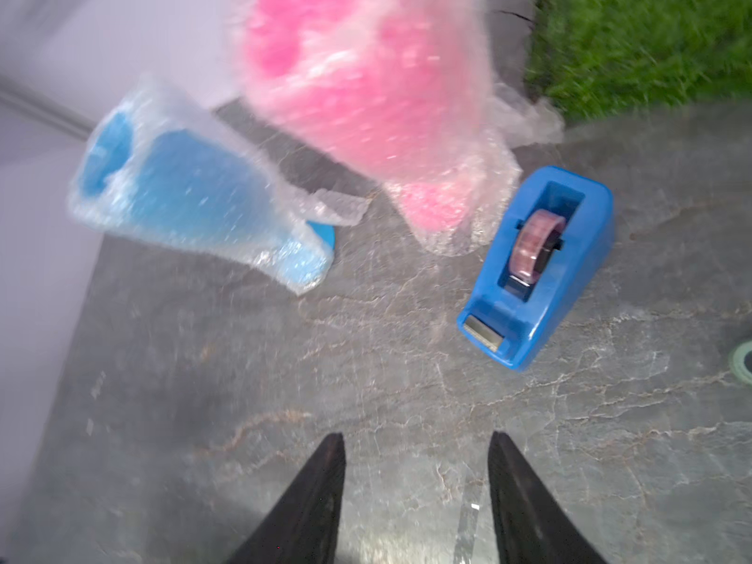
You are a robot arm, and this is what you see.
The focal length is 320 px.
Would panning the wrist camera slightly left bring the bubble wrap near [174, 183] nearer the image centre?
(A) no
(B) yes
(B)
To get the blue tape dispenser farther from the gripper, should someone slide it right or left in the camera image?
(A) right
(B) left
(A)
